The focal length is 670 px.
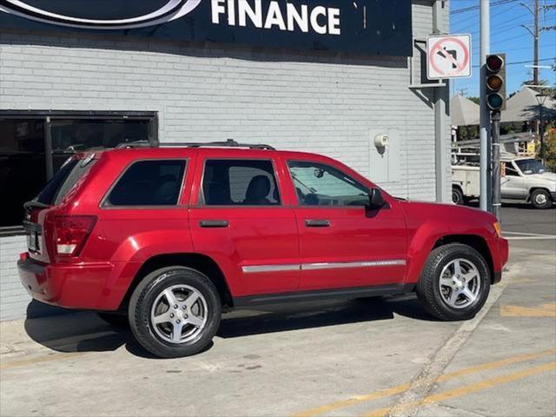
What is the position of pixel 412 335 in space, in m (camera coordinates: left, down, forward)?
(-1.35, 1.28, 6.77)

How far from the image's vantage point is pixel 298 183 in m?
6.71

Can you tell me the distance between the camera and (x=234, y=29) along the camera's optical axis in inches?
360

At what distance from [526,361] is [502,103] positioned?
5.40 m

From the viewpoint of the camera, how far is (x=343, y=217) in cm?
662

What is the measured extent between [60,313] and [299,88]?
4.61 meters

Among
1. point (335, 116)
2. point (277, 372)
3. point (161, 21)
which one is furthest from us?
point (335, 116)

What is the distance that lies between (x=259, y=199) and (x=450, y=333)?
239cm

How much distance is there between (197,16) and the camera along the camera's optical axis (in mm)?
8820

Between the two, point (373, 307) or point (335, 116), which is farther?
point (335, 116)

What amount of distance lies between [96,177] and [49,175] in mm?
2445

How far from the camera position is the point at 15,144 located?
782 cm

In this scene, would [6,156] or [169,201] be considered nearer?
[169,201]

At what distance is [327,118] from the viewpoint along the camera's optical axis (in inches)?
402

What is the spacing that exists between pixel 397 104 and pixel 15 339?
22.3ft

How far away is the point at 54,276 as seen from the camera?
18.4 ft

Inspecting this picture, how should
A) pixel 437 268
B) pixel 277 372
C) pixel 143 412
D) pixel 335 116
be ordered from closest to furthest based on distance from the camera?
1. pixel 143 412
2. pixel 277 372
3. pixel 437 268
4. pixel 335 116

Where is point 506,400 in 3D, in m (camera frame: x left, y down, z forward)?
(-1.67, 1.40, 4.91)

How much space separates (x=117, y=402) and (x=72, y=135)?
416cm

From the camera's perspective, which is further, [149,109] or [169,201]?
[149,109]

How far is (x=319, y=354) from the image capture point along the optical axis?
6.16 meters

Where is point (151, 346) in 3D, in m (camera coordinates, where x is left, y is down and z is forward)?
(1.11, 1.21, 5.93)

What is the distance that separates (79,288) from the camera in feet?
18.4
